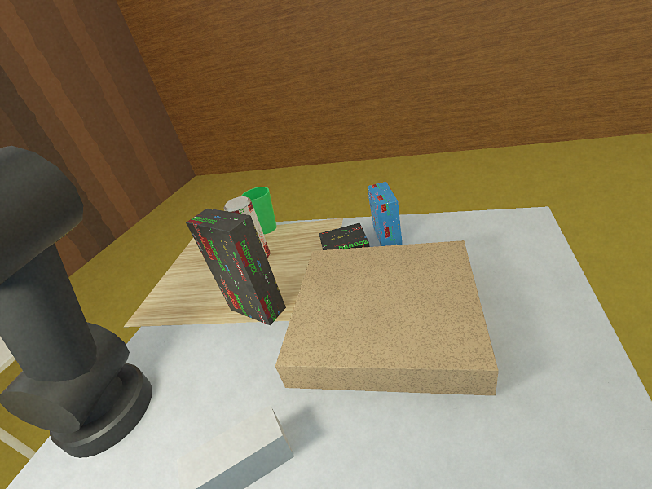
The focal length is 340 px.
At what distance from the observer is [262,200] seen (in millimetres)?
749

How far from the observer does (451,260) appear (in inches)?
20.48

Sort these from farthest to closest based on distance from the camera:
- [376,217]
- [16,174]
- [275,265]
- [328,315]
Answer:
[275,265], [376,217], [328,315], [16,174]

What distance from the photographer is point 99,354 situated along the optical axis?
0.428 meters

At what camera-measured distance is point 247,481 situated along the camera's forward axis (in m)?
0.365

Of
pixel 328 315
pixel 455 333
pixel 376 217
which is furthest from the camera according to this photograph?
pixel 376 217

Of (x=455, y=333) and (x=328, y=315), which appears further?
(x=328, y=315)

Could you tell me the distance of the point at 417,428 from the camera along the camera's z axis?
1.252 feet

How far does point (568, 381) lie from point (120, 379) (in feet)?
1.864

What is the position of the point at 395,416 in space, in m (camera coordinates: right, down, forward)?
(0.081, 0.199, 0.398)

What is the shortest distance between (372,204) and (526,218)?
290mm

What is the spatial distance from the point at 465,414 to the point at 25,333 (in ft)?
1.511

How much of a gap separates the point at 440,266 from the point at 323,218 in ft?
7.112

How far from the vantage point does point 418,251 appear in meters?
0.554

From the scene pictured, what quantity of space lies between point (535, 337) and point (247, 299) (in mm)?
409

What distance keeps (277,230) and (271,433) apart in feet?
1.649

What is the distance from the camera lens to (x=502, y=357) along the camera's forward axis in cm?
42.9

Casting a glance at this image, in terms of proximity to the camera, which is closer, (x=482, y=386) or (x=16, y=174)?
(x=16, y=174)

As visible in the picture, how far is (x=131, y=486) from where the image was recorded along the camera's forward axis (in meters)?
0.395

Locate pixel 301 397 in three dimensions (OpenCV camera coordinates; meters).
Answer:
(-0.032, 0.197, 0.442)

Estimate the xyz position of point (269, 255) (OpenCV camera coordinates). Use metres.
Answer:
(-0.118, 0.023, 0.715)

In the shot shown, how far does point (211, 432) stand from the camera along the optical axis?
0.429 meters
